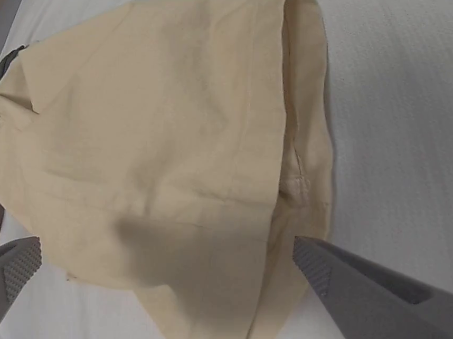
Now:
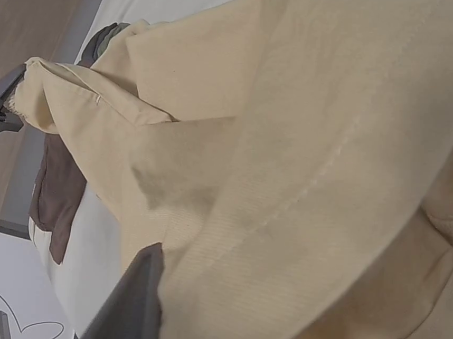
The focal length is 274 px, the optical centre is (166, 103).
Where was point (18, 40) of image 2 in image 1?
out of view
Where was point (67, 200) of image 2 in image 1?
out of view
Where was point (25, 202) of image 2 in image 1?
out of view
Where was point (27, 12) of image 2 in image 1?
out of view
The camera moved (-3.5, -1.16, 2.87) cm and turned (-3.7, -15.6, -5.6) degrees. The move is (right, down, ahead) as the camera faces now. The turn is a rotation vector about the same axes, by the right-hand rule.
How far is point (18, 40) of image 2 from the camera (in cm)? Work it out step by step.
Match in image 1: out of view, so can't triangulate
Depth by eye ≈ 96.9 cm
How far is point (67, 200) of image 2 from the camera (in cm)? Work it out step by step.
Match in image 1: out of view, so can't triangulate
Depth by eye ≈ 48.1 cm
